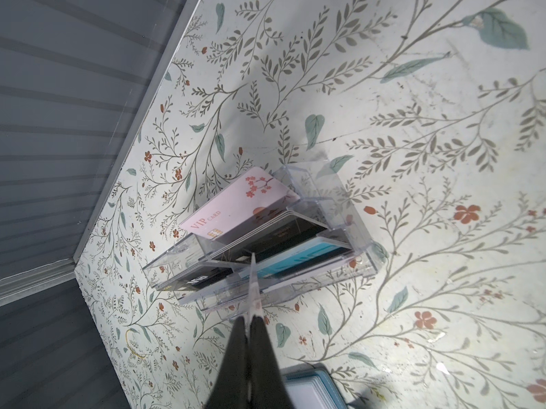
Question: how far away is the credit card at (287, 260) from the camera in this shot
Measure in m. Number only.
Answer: 0.187

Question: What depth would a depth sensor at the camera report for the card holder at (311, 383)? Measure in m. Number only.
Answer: 0.259

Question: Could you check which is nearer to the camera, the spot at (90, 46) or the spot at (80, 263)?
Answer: spot at (90, 46)

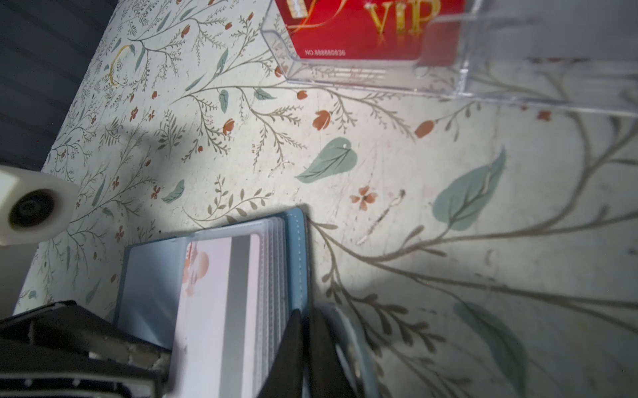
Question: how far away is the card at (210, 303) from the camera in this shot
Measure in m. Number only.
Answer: 0.106

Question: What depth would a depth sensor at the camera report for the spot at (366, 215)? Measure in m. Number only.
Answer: 0.101

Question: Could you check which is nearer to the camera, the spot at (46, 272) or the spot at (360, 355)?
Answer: spot at (360, 355)

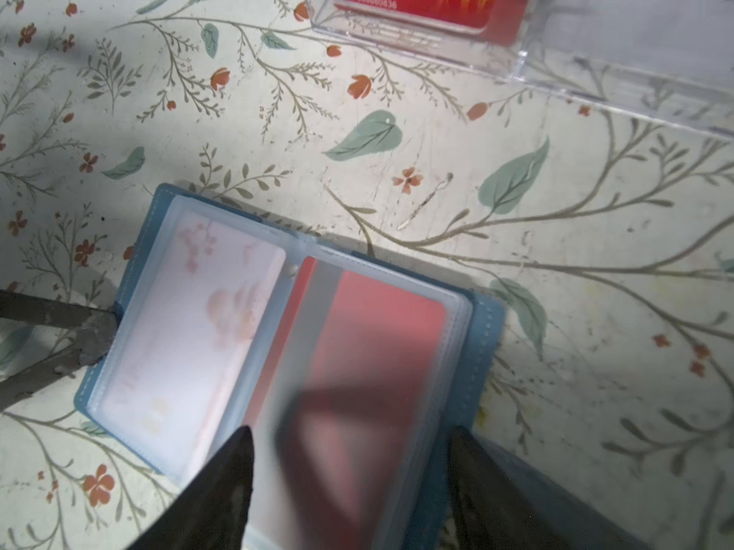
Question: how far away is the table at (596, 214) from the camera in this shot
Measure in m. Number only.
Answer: 0.110

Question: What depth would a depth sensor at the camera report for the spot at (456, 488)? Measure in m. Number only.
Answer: 0.096

